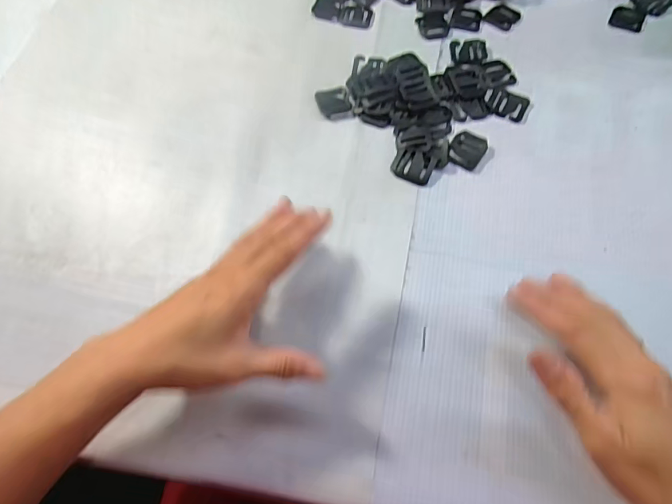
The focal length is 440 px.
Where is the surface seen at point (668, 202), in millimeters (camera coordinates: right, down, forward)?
(269, -41, 373)

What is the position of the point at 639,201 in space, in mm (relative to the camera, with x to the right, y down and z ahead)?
(247, -42, 375)

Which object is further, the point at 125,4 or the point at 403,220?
the point at 125,4

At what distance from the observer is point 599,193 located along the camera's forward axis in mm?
378

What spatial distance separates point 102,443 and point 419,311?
0.237 m

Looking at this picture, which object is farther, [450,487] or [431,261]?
[431,261]

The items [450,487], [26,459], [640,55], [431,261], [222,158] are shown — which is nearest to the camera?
[26,459]

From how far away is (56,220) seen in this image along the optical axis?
36.7 cm

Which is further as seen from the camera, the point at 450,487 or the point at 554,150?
the point at 554,150

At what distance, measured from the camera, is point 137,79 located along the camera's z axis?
0.441m

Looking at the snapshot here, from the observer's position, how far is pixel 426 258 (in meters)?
0.354

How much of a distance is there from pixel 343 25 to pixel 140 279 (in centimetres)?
33.5

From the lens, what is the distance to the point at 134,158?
1.310 feet

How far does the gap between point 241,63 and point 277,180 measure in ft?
0.503

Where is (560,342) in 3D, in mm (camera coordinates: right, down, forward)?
(130, 52, 267)

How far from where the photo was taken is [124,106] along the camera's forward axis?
429 mm

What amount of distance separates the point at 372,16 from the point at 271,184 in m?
0.237

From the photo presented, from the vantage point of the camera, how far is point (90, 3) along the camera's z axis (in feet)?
1.594

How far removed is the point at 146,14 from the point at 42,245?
282 millimetres

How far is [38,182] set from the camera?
1.257 feet

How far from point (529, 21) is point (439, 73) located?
0.401 ft

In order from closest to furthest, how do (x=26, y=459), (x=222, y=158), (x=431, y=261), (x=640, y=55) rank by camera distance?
(x=26, y=459), (x=431, y=261), (x=222, y=158), (x=640, y=55)

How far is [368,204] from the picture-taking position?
0.376m
